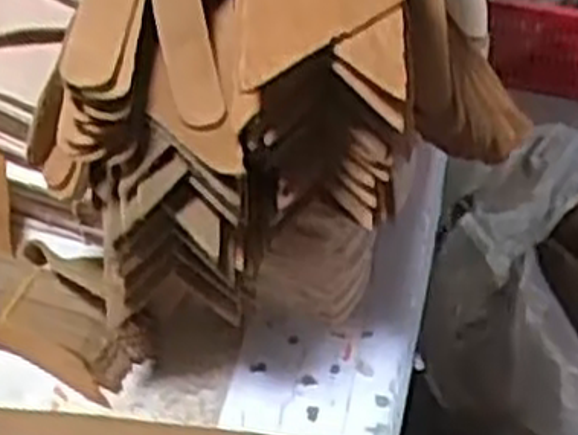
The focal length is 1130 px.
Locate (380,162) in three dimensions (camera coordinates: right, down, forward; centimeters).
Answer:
(3.2, -1.9, 39.3)

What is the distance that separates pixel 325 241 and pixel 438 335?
269 mm

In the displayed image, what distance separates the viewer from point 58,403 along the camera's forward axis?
17.25 inches

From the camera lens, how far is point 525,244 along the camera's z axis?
2.381 feet

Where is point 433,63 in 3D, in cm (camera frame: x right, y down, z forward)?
(5.6, -6.0, 43.7)

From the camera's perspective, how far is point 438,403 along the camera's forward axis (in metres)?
0.66

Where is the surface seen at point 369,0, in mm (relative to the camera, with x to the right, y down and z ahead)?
(28, -76, 392)

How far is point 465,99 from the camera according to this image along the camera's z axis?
0.45 meters

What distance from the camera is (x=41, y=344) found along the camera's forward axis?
44.2 centimetres

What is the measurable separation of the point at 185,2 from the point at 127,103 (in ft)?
0.15

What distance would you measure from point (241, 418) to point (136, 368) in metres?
0.05

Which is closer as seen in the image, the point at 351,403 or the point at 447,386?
the point at 351,403

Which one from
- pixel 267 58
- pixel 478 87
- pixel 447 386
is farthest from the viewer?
pixel 447 386

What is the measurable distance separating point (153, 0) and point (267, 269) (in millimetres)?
127

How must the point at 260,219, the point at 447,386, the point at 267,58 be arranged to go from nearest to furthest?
the point at 267,58 → the point at 260,219 → the point at 447,386

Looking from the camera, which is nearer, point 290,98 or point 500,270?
point 290,98

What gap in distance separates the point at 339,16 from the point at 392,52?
31mm

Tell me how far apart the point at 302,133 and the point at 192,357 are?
11.7 cm

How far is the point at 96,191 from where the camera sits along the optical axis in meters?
0.42

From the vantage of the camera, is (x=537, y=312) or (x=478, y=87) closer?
(x=478, y=87)

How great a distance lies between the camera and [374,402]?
1.434ft

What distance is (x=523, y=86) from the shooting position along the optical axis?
80.55 inches

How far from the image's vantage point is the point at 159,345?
0.46 m
